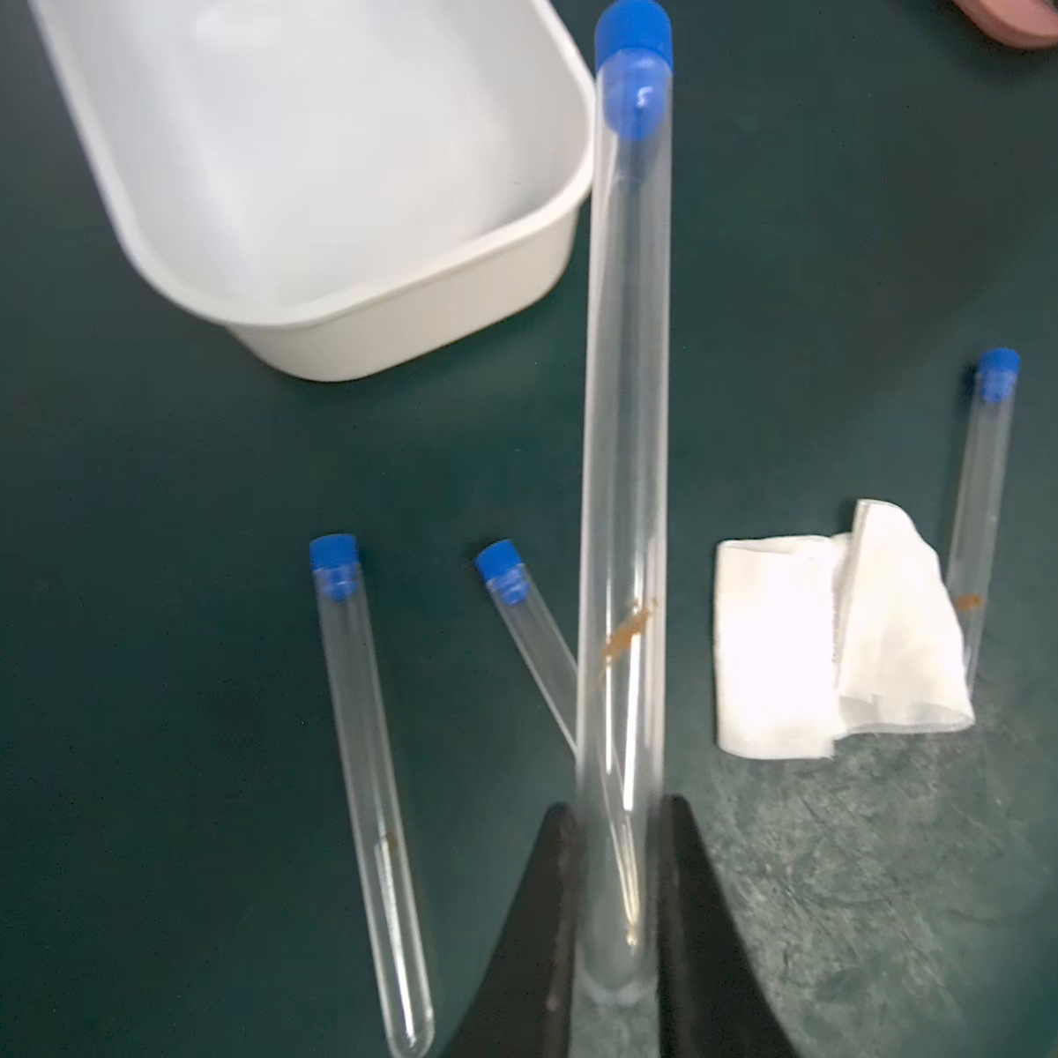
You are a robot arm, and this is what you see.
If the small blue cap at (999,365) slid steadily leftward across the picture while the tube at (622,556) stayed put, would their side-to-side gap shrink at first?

Yes.

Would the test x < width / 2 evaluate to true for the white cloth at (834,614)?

No.

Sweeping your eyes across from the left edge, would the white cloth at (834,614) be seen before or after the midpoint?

After.

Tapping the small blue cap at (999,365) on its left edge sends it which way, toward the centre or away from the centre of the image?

Away from the centre.

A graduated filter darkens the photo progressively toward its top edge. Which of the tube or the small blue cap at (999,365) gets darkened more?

The small blue cap.

